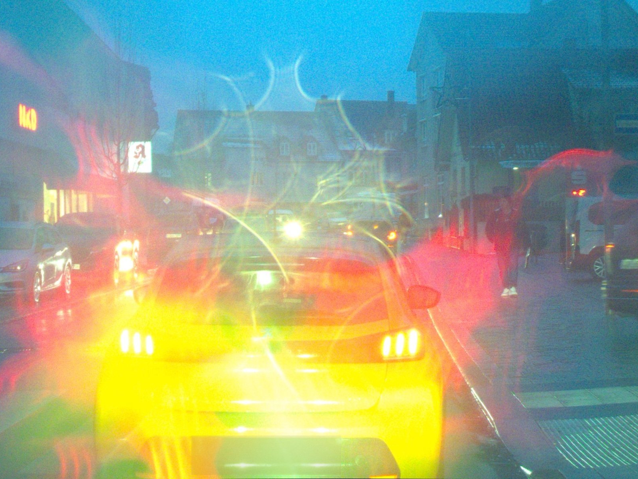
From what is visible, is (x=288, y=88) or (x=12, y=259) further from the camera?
(x=12, y=259)

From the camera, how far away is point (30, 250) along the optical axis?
2420 cm

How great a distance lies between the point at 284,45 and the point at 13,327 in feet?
60.8

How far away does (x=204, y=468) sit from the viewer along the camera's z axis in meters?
6.02

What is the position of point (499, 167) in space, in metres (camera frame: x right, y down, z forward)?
(8.01, -3.20, 60.63)

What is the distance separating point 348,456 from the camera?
597cm

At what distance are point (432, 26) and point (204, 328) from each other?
245 feet

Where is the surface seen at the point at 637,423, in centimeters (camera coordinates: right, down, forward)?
(227, 130, 975)

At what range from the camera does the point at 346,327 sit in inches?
239

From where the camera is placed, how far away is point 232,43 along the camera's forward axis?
6165 mm

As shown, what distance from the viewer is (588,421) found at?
32.9 ft

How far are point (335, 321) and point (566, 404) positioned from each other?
17.1 ft

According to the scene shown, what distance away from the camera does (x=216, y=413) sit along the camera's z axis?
6.06 m

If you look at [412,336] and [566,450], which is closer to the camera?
[412,336]

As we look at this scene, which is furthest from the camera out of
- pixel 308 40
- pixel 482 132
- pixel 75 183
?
pixel 482 132

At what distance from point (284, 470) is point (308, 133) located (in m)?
1.46

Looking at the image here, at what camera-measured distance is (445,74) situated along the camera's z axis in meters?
78.6

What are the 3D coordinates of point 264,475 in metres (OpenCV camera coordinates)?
(-0.24, 1.02, 5.96)

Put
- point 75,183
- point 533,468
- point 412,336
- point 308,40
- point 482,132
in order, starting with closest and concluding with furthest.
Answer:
point 308,40 < point 412,336 < point 533,468 < point 75,183 < point 482,132

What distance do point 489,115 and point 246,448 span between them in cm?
5681

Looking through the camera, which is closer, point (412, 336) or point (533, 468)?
point (412, 336)

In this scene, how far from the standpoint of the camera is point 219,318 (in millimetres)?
6144

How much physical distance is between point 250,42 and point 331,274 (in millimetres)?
1108
